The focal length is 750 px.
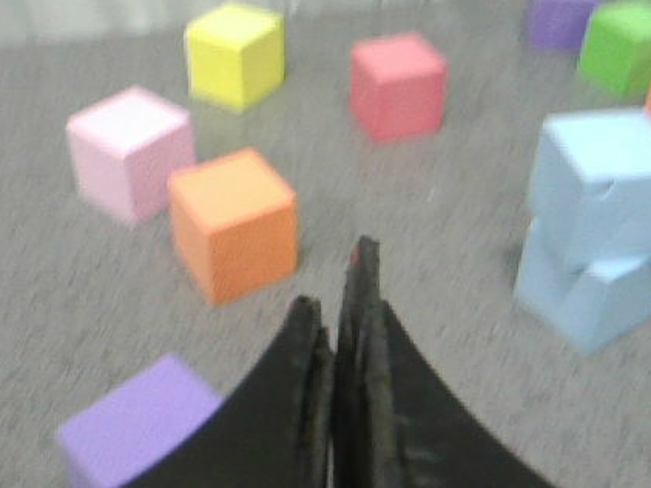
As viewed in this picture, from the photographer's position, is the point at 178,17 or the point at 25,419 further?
the point at 178,17

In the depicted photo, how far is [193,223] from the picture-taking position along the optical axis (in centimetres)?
45.3

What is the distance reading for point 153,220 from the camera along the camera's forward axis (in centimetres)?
54.1

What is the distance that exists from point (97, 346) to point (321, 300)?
134 mm

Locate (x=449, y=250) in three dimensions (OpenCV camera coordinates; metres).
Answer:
(0.085, 0.005, 0.516)

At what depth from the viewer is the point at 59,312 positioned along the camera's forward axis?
0.471 meters

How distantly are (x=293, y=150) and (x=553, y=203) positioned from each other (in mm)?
250

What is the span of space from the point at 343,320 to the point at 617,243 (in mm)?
321

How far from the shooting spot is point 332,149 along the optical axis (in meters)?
0.613

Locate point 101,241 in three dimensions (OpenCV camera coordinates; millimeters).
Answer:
(-152, -2, 522)

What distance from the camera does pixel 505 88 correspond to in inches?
27.33

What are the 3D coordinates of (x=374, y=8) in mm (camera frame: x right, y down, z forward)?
(54, -263, 827)

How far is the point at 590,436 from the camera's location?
404 mm

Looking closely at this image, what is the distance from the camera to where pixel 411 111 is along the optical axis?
1.996 feet

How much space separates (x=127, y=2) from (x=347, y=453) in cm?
74.0

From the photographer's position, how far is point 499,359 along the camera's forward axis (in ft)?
1.454

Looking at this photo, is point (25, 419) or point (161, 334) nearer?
point (25, 419)

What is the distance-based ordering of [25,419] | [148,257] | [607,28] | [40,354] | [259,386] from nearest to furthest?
[259,386] → [25,419] → [40,354] → [148,257] → [607,28]

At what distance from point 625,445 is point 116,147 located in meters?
0.353

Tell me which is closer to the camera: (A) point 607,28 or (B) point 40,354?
(B) point 40,354

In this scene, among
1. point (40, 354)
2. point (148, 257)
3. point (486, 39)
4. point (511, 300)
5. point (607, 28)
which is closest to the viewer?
point (40, 354)

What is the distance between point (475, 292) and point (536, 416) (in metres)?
0.095

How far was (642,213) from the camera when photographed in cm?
39.9
